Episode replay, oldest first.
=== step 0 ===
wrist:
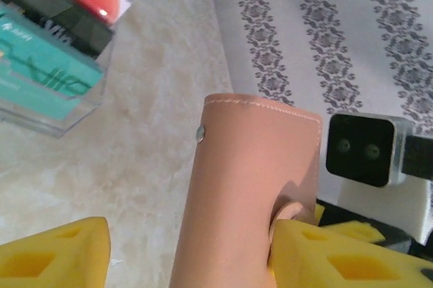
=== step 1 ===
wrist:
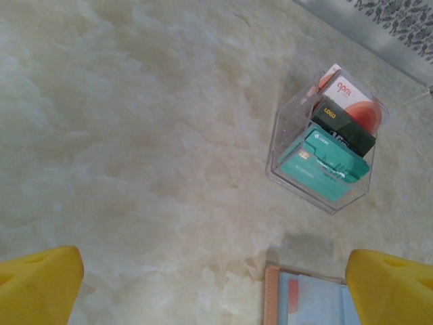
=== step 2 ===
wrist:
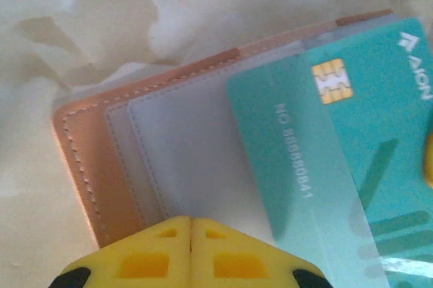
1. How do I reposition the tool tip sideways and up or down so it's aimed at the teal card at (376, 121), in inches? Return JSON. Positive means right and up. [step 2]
{"right_in": 1.9, "up_in": 1.3}
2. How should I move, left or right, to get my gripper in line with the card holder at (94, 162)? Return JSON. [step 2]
{"estimate": "left"}
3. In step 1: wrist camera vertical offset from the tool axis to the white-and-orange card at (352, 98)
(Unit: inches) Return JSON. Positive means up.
{"up_in": 0.4}
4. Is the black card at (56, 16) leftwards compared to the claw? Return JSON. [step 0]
{"estimate": true}
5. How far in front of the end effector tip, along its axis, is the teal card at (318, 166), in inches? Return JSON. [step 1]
{"estimate_in": 7.2}
